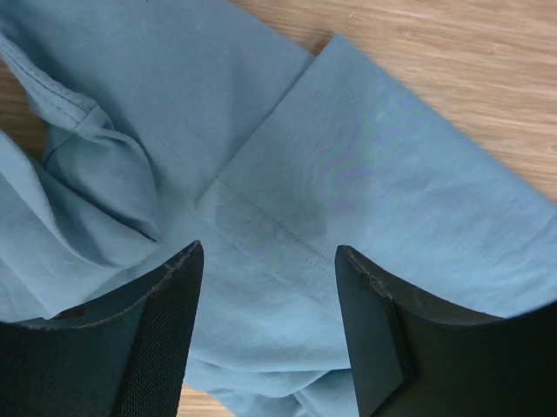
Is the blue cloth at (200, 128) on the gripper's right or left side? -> left
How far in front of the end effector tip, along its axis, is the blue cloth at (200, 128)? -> 5.1 cm
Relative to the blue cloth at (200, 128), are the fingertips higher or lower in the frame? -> lower
